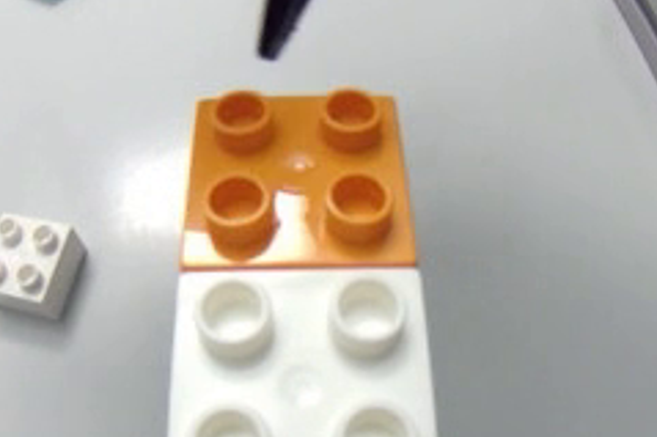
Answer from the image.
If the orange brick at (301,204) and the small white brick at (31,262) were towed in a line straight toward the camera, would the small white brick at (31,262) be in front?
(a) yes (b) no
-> b
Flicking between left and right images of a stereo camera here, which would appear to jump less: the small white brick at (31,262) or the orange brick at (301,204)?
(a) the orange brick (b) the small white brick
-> b
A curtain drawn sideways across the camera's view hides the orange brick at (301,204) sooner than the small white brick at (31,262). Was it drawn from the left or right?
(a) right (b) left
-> a
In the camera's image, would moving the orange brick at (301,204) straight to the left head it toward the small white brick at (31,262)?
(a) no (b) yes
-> b
